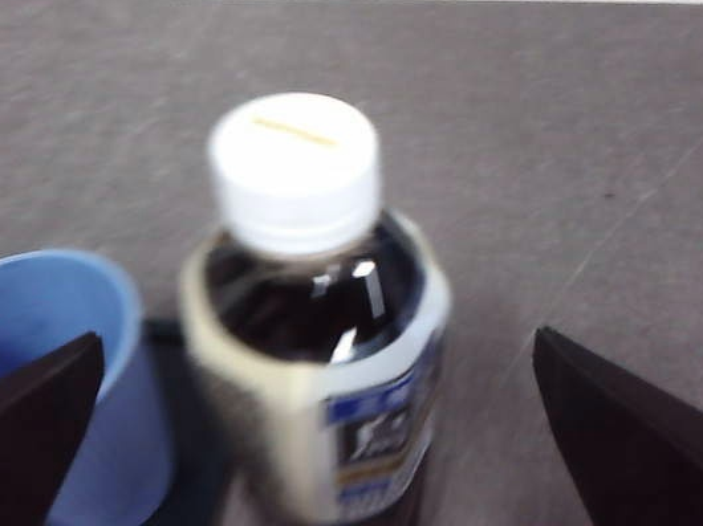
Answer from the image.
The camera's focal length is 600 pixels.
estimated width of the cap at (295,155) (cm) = 3
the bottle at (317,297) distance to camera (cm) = 12
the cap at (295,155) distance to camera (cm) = 11
